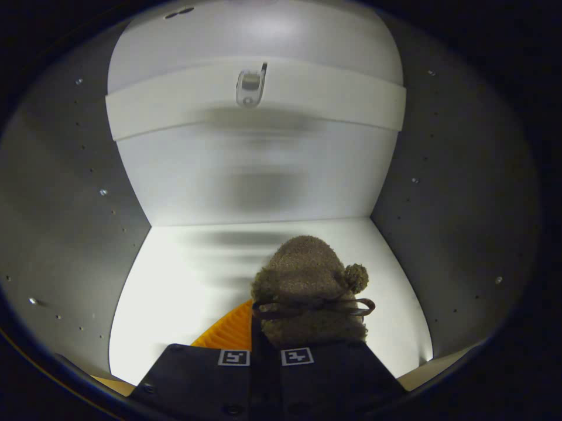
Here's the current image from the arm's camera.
Estimate depth: point column 268, row 236. About 23.8 cm
Is the distance from the camera to point column 137, row 176 smaller than the distance from the camera to the metal fitting at column 249, row 88? No
So how far is the orange ribbed sole at column 232, row 330 from point column 212, row 300? About 8.8 cm
Which one is closer up, the orange ribbed sole at column 232, row 330 or point column 416, row 255? The orange ribbed sole at column 232, row 330
Can you measure the white shoe cabinet at column 191, row 280 to point column 137, row 176? About 15.8 cm
